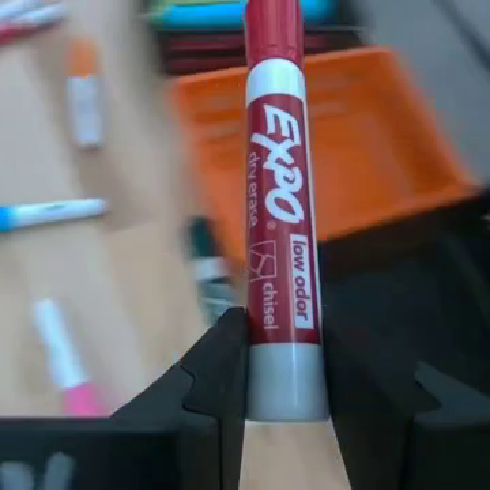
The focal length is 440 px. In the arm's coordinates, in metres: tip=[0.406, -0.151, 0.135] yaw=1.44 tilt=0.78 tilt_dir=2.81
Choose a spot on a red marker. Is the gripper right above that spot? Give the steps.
Red marker: at (281, 204)
Spot straight below the gripper: (283, 321)
Error right in the picture ≈ -0.004 m
Error up in the picture ≈ 0.024 m
Picture right, in the arm's axes = (cos(yaw), sin(yaw)) = (cos(1.44), sin(1.44)) = (0.130, 0.991)
Picture up, in the arm's axes = (-sin(yaw), cos(yaw)) = (-0.991, 0.130)
Move = error right × picture right + error up × picture up = -0.004 × (0.130, 0.991) + 0.024 × (-0.991, 0.130) = (-0.024, -0.001) m
Goal = tip + move = (0.406, -0.151) + (-0.024, -0.001) = (0.382, -0.152) m
Distance to move = √((-0.024)² + (-0.001)²) = 0.024 m
Lined up (within 0.02 m)? 0.024 ≥ 0.02, so no
